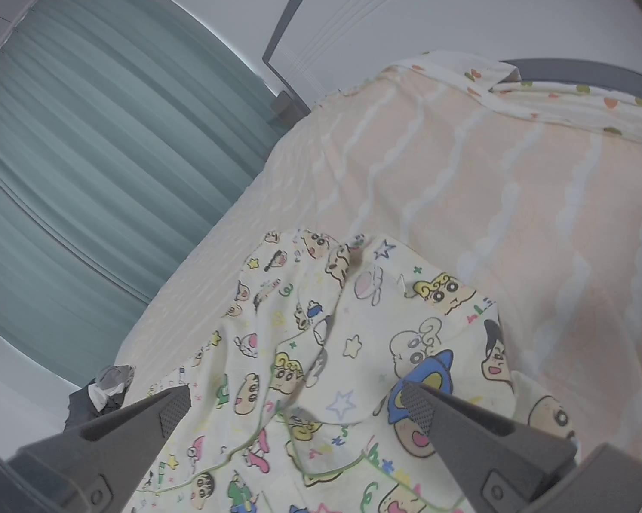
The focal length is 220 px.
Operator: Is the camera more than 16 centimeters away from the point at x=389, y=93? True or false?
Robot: True.
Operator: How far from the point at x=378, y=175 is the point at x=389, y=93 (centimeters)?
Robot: Around 17.2 centimeters.
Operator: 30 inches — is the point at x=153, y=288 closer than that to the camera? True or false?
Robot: False.
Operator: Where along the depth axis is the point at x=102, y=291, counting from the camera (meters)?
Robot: Around 1.207 meters.
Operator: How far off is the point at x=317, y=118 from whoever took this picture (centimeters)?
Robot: Around 50.0 centimeters.
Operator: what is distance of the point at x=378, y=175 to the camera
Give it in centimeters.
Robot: Around 27.3 centimeters.
